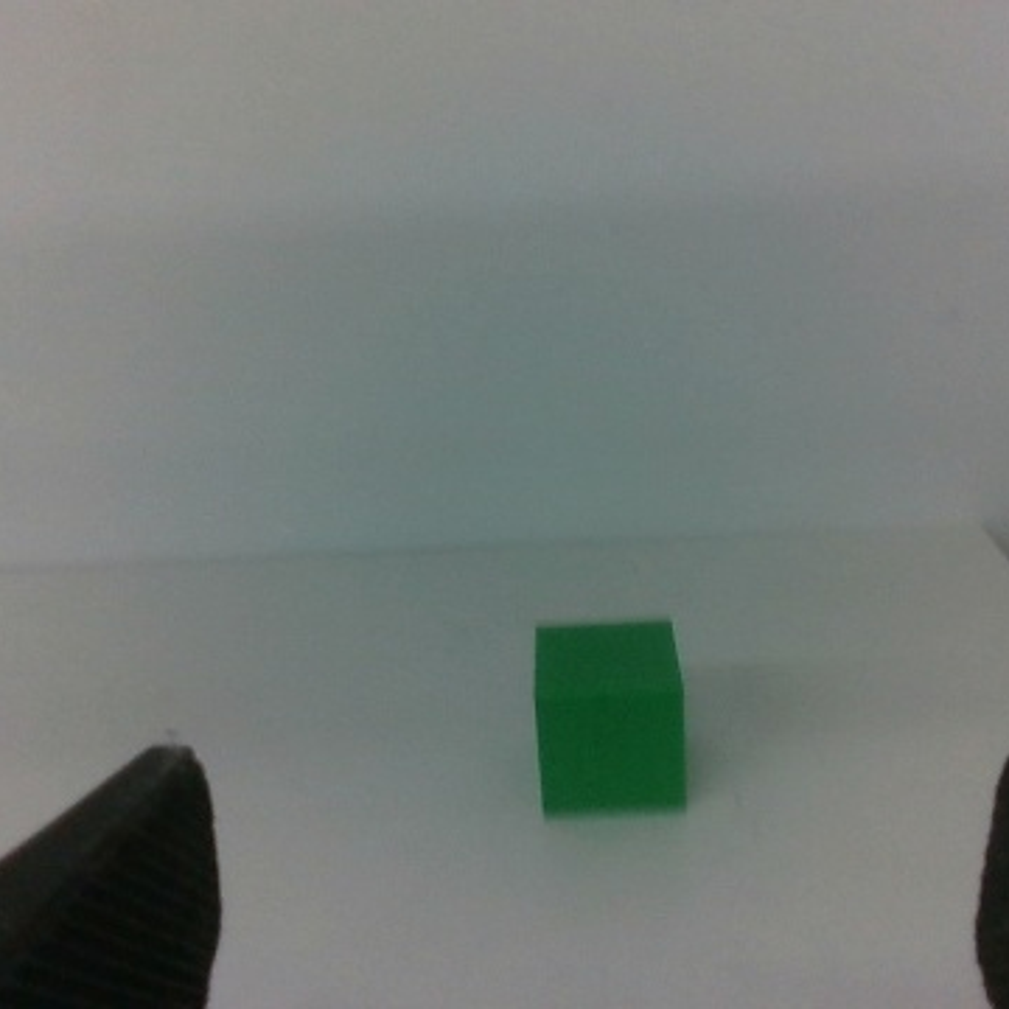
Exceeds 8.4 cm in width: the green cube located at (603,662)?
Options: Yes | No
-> No
